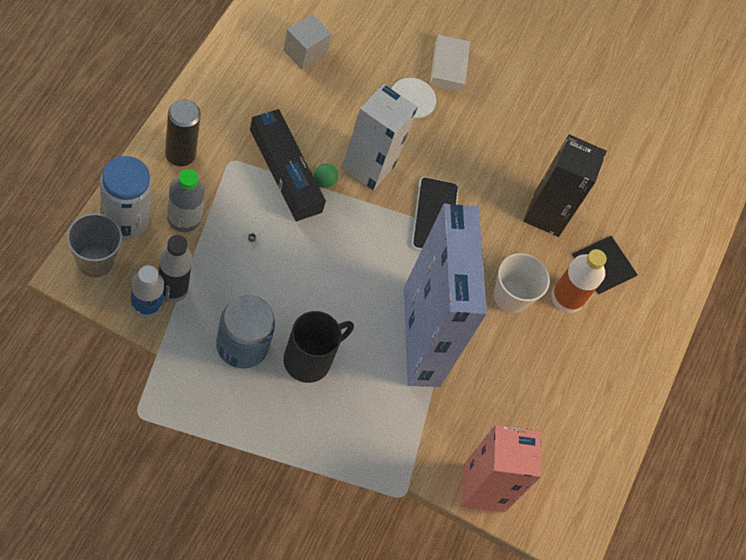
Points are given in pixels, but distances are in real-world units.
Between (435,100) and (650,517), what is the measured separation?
115.6 centimetres

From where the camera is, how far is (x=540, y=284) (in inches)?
85.16

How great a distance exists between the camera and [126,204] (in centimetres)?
200.3

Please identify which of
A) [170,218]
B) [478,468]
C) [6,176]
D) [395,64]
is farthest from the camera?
[6,176]

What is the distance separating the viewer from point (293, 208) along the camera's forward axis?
2.17 meters

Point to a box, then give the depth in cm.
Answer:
(564, 185), 213.6 cm

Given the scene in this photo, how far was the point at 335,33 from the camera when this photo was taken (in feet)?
7.79

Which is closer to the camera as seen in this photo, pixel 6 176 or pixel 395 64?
pixel 395 64

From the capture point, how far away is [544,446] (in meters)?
2.09

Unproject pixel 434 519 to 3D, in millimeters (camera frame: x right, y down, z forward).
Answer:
(135, 526, 2812)

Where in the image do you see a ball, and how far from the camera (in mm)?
(326, 175), 2191 mm

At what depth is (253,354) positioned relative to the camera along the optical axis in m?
2.00

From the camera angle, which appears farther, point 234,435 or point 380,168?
point 380,168

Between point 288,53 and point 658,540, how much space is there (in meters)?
1.39

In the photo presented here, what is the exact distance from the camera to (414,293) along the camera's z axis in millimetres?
2077

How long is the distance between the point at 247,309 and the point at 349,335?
183 mm

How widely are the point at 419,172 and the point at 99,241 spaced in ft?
1.89

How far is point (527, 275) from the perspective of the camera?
86.07 inches

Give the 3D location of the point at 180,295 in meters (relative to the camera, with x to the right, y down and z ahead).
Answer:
(-0.311, 0.025, 2.064)
